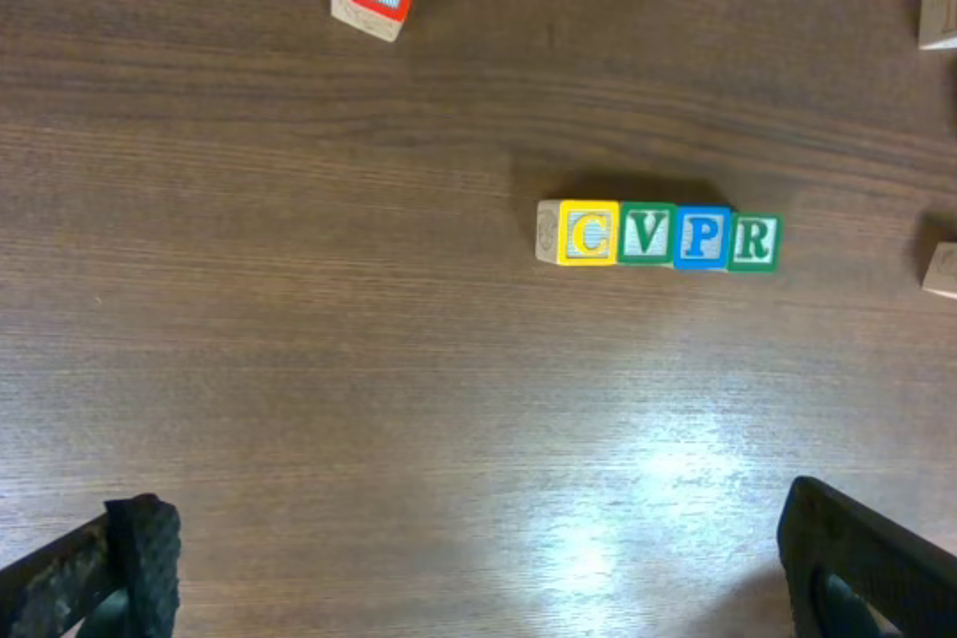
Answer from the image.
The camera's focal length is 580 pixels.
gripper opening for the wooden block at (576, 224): 3.8 cm
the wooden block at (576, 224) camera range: 26.7 cm
